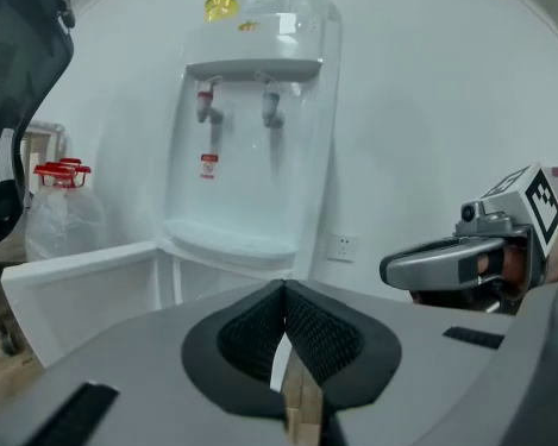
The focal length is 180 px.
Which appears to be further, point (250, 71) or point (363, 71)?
point (363, 71)

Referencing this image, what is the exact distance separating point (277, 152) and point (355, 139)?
33.0 cm

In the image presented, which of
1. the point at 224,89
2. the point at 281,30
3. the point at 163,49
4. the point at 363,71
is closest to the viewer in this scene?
the point at 281,30

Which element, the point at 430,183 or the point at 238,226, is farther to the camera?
the point at 430,183

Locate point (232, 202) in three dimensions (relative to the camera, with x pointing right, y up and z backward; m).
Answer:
(-0.079, 0.034, -0.301)

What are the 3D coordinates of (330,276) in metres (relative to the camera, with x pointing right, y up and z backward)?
(0.165, -0.177, -0.575)

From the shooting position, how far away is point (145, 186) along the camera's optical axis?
62.6cm

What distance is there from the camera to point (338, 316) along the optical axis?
0.219 ft

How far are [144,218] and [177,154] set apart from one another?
550mm

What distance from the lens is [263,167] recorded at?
0.280 m

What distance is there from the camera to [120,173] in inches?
25.15

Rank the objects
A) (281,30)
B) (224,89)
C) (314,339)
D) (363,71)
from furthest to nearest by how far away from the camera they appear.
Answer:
(363,71), (224,89), (281,30), (314,339)

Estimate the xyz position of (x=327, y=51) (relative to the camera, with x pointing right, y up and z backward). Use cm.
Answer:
(7.4, 25.3, -19.0)

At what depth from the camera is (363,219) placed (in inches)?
20.38

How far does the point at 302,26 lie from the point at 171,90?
0.255 metres

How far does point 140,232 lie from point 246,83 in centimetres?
75.2

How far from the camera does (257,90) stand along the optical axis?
24.9 centimetres

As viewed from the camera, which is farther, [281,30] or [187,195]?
[187,195]

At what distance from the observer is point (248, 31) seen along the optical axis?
0.635 ft

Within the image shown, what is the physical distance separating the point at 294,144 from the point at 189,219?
9.09 inches

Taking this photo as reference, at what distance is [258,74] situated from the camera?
226 millimetres

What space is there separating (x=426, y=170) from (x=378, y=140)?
0.602 feet

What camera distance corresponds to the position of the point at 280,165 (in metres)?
0.275
